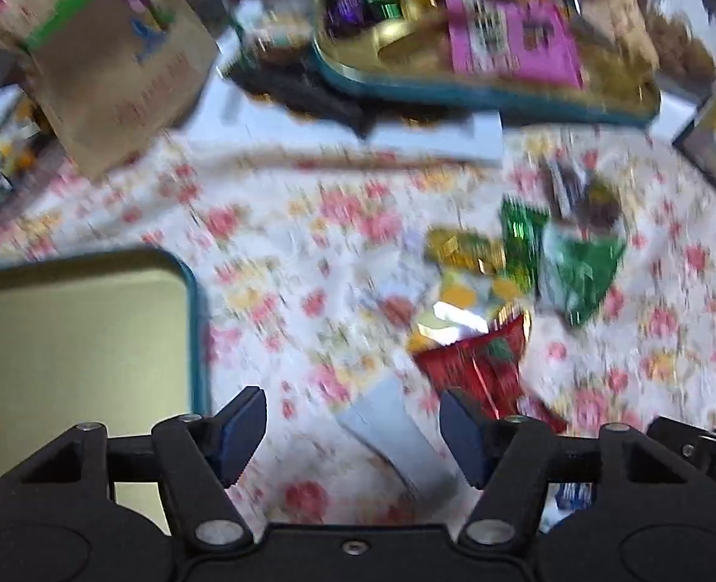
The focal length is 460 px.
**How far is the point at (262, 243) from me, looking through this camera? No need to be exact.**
~0.29 m.

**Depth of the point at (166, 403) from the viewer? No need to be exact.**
~0.26 m.

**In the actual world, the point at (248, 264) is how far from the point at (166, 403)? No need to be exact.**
~0.10 m.

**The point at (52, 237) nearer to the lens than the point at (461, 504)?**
No.

